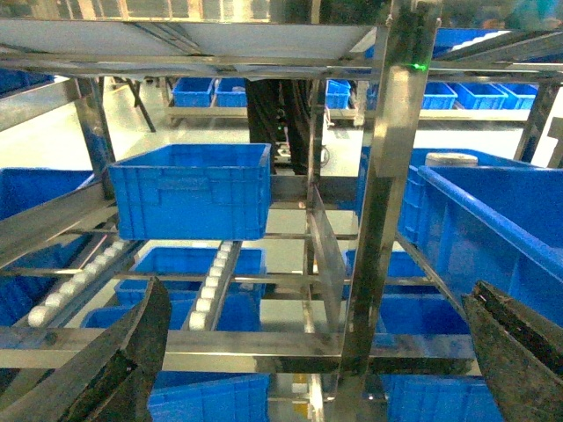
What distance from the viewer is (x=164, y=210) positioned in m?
0.737

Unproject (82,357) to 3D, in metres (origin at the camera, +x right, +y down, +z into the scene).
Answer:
(-0.043, 0.029, 0.073)

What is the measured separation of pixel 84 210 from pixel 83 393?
42.06 inches

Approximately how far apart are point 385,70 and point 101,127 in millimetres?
964

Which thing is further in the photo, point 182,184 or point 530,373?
point 182,184

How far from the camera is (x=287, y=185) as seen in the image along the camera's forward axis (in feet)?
3.744

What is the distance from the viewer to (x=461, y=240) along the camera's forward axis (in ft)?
1.781

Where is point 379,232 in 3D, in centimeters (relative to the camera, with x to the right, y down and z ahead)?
(9.1, 1.4, 36.0)

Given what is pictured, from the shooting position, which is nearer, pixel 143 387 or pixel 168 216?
pixel 143 387

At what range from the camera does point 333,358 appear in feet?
1.495

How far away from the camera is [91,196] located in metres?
1.028

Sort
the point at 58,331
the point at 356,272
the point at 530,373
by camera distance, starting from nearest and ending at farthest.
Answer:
1. the point at 530,373
2. the point at 356,272
3. the point at 58,331

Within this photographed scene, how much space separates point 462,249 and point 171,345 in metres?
0.442

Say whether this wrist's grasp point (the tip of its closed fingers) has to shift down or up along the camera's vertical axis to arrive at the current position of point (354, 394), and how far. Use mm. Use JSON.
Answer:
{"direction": "down", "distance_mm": 222}

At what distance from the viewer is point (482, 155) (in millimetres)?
1023

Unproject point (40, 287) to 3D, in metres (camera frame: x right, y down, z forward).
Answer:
(-0.668, 0.183, 0.943)

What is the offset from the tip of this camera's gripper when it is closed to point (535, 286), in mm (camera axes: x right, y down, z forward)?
(249, 48, 270)

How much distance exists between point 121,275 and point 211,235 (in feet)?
0.643

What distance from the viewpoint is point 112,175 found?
710 mm

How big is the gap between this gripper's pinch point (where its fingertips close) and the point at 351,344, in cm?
37.1

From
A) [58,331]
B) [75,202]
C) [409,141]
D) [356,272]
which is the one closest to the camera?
[409,141]

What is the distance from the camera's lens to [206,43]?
0.407 m

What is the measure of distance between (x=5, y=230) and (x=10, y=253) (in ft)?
0.165

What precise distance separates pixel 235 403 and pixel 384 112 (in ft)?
2.122

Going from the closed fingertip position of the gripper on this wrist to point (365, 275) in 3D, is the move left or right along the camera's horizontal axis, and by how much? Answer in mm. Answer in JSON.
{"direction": "right", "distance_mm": 74}

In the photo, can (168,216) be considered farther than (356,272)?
Yes

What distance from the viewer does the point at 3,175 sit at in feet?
3.773
